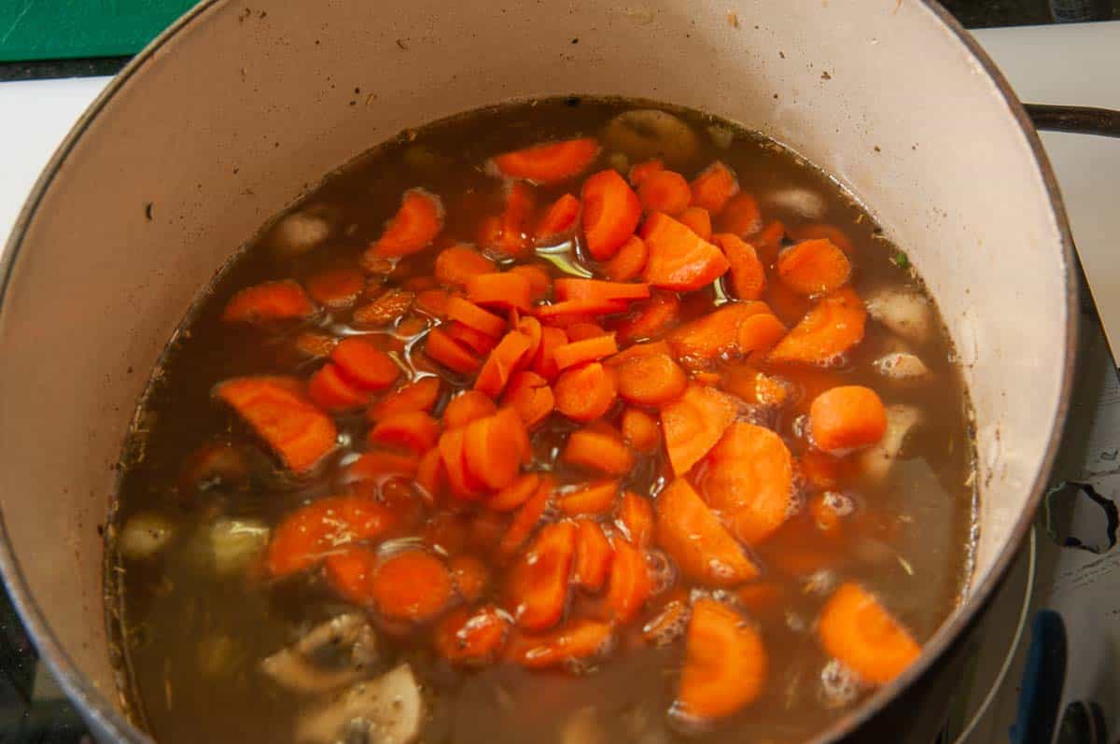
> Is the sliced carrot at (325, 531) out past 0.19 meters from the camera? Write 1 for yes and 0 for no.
1
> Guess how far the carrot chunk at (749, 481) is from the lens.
Approximately 0.418 meters.
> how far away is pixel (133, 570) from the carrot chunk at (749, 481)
Approximately 0.157 meters.
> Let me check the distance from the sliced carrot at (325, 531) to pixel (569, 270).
Approximately 0.105 meters.
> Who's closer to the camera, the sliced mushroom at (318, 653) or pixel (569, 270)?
The sliced mushroom at (318, 653).
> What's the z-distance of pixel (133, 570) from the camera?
Approximately 0.423 meters.
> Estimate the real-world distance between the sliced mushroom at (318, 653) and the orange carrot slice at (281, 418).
Approximately 0.067 meters.
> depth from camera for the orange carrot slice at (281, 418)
Approximately 0.437 meters.
